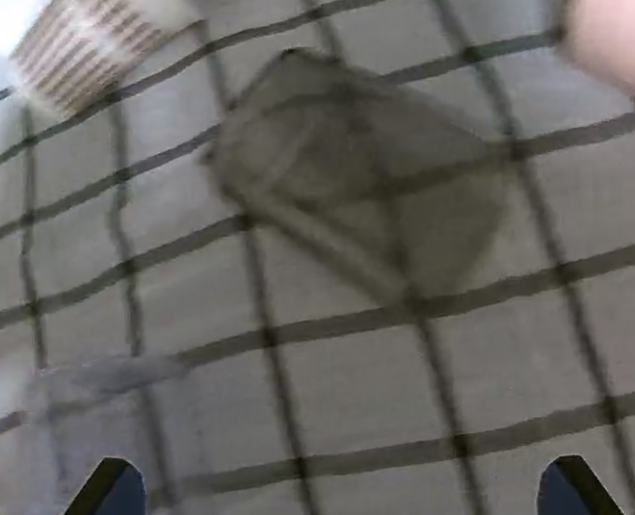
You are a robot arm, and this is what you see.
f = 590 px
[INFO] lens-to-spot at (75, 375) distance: 26.0 centimeters
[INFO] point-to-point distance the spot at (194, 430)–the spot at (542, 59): 21.7 centimeters
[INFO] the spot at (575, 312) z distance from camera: 20.3 centimeters
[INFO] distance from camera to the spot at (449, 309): 21.8 centimeters
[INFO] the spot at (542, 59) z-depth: 23.6 centimeters
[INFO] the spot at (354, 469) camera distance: 21.1 centimeters
